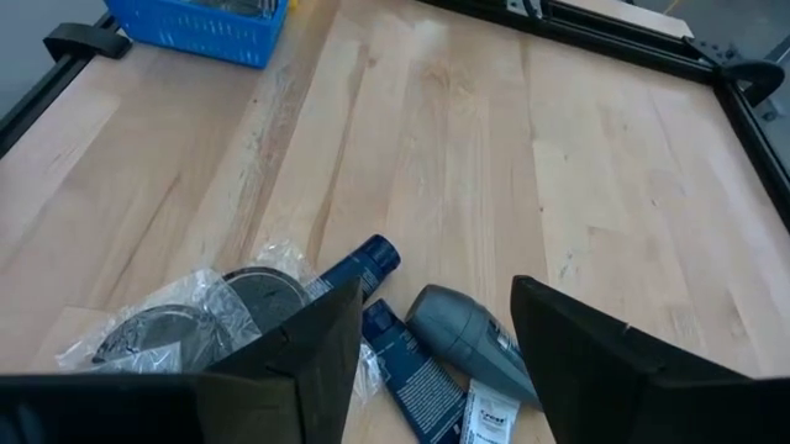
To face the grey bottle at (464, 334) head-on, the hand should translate 3 cm right and 9 cm down.
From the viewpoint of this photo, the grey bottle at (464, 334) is 24 cm away.
